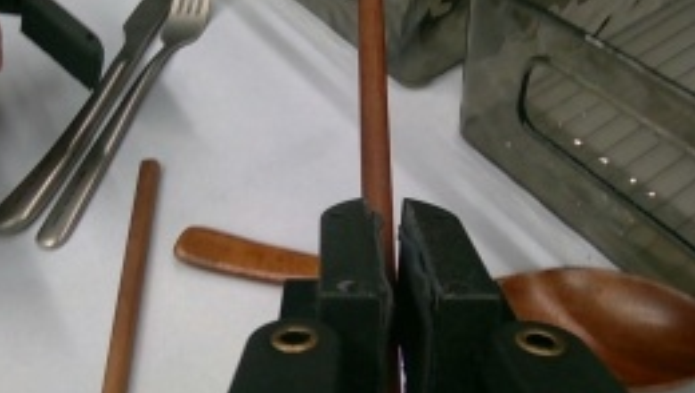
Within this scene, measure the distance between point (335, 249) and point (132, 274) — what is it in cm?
15.6

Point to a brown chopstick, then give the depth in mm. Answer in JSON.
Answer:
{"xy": [370, 84], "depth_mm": 120}

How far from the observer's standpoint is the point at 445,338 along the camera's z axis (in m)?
0.07

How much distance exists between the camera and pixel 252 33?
31.3cm

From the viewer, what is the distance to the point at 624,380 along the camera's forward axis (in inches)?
6.68

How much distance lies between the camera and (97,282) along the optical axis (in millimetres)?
221

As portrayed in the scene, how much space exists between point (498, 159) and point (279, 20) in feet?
0.50

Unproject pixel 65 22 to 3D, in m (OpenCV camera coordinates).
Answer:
(-0.112, -0.069, 0.227)

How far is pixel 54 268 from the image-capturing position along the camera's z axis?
22.6 centimetres

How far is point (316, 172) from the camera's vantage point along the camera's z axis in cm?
24.6

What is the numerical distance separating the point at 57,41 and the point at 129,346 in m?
0.13

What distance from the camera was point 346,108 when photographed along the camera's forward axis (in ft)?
0.88

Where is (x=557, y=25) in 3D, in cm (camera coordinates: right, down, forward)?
(6.1, -5.0, 17.3)

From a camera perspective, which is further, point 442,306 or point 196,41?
point 196,41

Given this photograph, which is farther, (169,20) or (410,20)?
(169,20)

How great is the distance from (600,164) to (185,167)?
0.568ft

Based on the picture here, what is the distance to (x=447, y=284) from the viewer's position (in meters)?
0.07

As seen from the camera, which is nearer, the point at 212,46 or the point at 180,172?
the point at 180,172
